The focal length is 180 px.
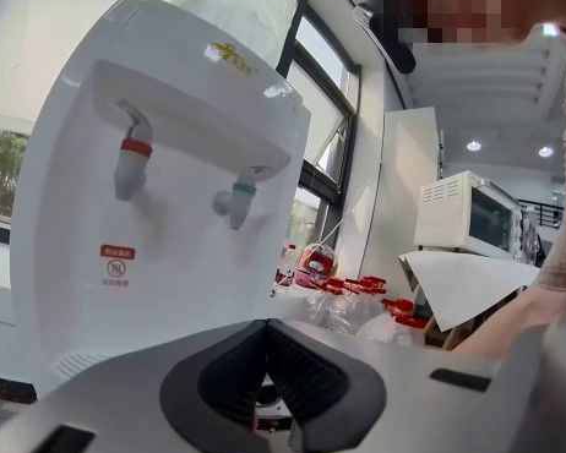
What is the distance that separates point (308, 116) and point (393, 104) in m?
2.18

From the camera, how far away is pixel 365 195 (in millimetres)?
1390

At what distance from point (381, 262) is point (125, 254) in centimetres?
139.0

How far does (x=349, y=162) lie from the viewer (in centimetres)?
152.4

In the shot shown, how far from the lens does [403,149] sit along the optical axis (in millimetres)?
1240

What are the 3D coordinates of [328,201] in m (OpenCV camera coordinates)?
(0.376, -0.206, 1.498)

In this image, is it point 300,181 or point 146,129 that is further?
point 300,181

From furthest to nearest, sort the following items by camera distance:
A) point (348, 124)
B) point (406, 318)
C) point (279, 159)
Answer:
point (348, 124)
point (406, 318)
point (279, 159)

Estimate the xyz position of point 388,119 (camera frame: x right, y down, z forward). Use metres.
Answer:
(0.901, -0.899, 1.350)

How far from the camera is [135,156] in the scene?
0.11 metres

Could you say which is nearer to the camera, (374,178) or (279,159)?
(279,159)

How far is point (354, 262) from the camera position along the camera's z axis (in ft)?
4.39

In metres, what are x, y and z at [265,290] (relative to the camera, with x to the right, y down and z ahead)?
(-0.025, 0.093, 0.255)

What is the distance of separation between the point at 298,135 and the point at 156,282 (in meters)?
0.26

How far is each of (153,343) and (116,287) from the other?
0.08m

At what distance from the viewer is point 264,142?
21.1 centimetres

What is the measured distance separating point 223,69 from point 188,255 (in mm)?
209

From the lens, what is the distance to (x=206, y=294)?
0.21 m

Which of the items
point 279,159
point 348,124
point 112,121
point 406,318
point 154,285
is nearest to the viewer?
point 112,121

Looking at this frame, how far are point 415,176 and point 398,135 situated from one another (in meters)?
0.39

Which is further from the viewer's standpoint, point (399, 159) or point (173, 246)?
point (399, 159)

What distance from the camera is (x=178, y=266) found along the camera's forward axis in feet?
0.60

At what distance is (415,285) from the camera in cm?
78.7
